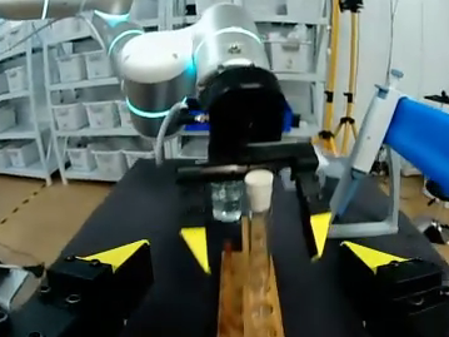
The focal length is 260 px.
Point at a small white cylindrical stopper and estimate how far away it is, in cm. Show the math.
Location: (259, 179)
Endpoints: (259, 169), (259, 212)
Span in pixels = 212 − 169 = 43 px
Actual span ≈ 3.4 cm
Depth = focal length × actual span ÷ span in pixels = 260 × 3.4 ÷ 43 = 20.6 cm
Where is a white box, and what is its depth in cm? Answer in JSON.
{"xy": [70, 115], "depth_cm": 188.7}
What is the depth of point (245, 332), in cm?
19.5
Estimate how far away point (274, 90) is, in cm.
20.5
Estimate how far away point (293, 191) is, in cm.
62.0
